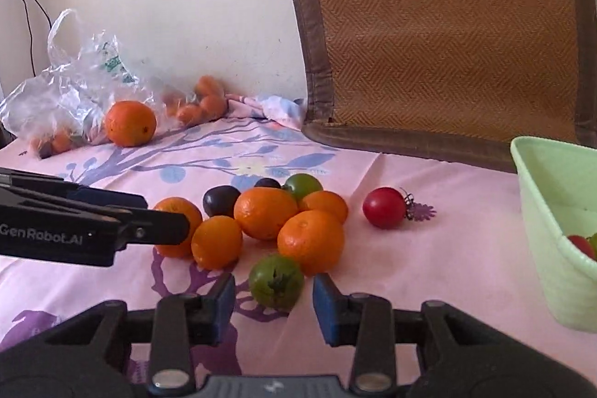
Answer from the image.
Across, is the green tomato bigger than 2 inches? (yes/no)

No.

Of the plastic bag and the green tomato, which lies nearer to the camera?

The green tomato sits closer.

